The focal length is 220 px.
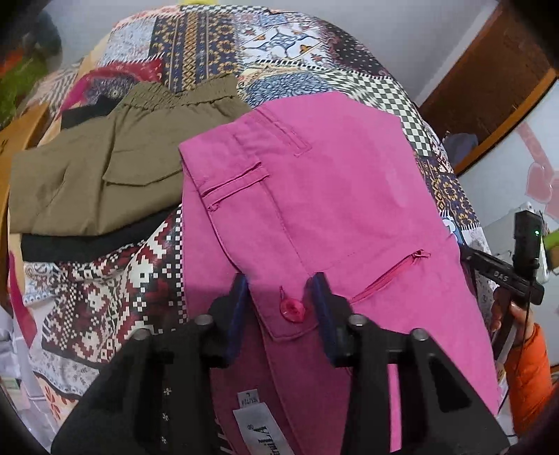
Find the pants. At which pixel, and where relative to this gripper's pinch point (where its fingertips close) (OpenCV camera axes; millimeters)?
(314, 196), offset (24, -54, 13)

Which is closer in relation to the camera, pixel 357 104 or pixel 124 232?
pixel 124 232

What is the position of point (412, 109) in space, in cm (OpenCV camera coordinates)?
(28.7, -25.3, 35.1)

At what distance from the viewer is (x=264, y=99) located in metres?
0.241

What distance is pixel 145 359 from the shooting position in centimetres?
5.0

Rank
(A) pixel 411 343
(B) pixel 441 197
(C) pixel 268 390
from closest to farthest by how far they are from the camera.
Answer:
(A) pixel 411 343 < (C) pixel 268 390 < (B) pixel 441 197

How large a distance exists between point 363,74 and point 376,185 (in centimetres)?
36.6

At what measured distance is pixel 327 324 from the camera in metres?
0.079

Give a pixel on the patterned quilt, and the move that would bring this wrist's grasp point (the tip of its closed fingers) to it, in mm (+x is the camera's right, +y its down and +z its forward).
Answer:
[105,291], offset (-176, 31, 24)

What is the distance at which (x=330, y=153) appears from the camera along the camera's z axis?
157mm

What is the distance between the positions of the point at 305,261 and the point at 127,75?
413 mm

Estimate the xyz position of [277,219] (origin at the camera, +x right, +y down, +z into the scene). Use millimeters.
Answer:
(-2, -3, 133)

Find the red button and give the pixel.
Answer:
[292,310]

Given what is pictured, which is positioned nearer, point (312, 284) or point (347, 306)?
point (347, 306)

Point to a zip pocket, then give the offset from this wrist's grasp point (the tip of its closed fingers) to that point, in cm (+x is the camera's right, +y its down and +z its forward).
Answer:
(391, 277), offset (7.4, -0.1, -0.5)

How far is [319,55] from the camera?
0.341 m

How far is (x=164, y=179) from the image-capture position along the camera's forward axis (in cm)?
16.6

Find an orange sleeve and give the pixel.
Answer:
(531, 371)

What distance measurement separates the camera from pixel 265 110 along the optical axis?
0.539ft

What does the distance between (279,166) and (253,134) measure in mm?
38

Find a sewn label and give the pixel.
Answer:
[259,427]

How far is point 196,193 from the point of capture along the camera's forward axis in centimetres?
14.2

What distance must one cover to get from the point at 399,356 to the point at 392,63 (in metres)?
2.037
